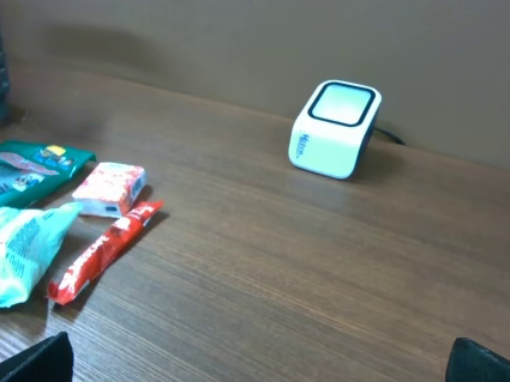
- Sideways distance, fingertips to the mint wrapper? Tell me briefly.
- About 27.6 centimetres left.
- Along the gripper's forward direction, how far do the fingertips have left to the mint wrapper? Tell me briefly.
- Estimated 33.2 centimetres.
